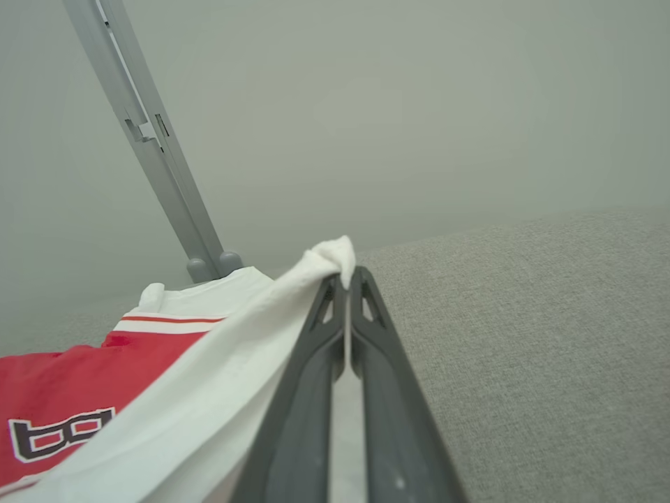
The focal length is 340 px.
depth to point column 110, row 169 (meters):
0.567
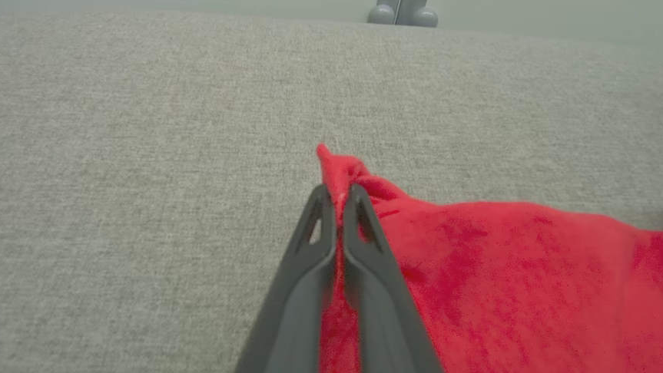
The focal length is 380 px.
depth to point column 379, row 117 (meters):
0.179
